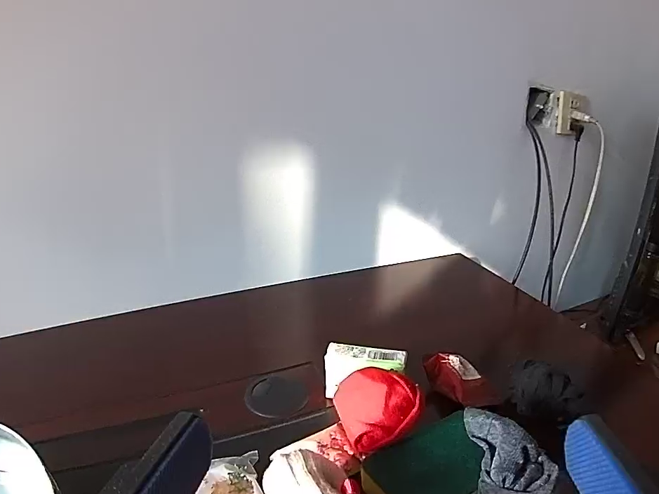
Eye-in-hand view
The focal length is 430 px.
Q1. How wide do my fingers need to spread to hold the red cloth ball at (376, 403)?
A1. My estimate is 6.3 centimeters.

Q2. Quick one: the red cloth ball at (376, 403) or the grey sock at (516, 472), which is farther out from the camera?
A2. It would be the red cloth ball.

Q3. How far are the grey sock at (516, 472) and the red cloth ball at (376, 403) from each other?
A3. My estimate is 11.1 centimeters.

